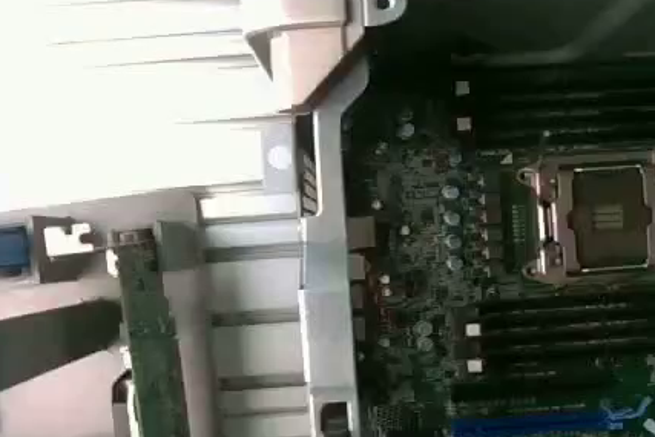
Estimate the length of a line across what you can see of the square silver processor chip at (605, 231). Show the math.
Actual span ≈ 7.1 cm
Opposite edges: (600, 153), (609, 274)
Span in the image = √((609 - 600)² + (274 - 153)²) = 121 px
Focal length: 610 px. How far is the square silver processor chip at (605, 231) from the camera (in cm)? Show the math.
Depth = focal length × actual span / span in the image = 610 × 7.1 / 121 = 35.8 cm
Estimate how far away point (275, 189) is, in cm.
22.1
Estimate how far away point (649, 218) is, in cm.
35.3
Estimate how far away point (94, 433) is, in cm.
36.3
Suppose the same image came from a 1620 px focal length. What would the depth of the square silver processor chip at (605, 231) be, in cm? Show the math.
Depth = focal length × actual span / span in the image = 1620 × 7.1 / 121 = 95.1 cm
